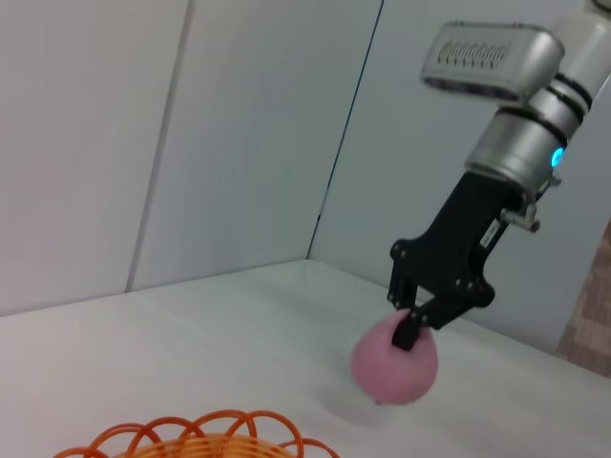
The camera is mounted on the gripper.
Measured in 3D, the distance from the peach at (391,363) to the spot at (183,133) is 0.308m.
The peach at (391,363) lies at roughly 0.435m from the camera.
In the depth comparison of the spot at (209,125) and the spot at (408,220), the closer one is the spot at (209,125).
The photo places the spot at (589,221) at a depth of 0.786m.
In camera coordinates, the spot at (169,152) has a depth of 0.575m.
